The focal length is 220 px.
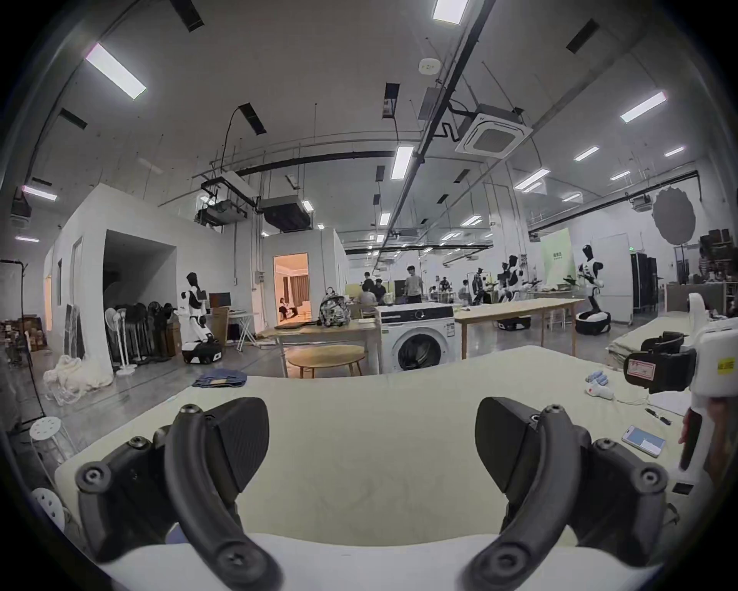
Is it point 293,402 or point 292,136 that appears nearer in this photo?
point 293,402

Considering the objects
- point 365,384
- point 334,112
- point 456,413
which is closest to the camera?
point 456,413

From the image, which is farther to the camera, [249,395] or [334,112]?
[334,112]

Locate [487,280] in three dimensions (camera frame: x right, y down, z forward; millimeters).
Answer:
(3852, -506, 6497)

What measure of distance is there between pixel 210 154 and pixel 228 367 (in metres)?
5.835

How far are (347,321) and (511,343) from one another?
9.785 feet

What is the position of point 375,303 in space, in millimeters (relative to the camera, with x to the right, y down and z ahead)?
(182, 196, 6270)

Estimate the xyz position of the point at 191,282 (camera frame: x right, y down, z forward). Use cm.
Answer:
(-303.6, -22.5, 294.9)

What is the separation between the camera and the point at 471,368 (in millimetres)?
1005

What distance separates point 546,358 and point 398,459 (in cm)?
99.5

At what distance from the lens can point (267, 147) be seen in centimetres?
473.7

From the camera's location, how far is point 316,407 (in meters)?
0.758

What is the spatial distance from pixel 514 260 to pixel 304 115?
18.989ft

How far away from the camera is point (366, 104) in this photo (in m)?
3.761

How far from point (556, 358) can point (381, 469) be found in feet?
3.517

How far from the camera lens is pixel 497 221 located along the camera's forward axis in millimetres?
6049

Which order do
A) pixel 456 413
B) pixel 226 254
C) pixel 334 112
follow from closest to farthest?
pixel 456 413
pixel 334 112
pixel 226 254

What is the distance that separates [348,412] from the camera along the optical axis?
719 millimetres

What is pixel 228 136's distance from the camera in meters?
3.906

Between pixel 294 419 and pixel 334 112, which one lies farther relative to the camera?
pixel 334 112

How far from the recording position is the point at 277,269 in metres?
6.870

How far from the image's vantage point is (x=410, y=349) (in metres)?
1.662

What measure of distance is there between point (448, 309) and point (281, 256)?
6.053 metres
